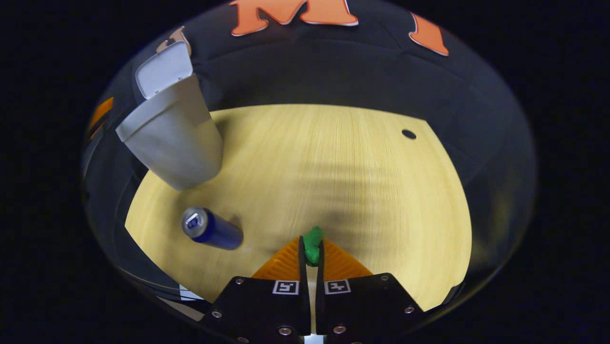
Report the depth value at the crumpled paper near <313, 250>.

10.7 cm

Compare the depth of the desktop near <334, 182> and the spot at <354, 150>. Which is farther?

The spot at <354, 150>

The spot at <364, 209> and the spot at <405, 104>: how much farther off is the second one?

16.3 cm

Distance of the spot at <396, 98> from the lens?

43.6 cm

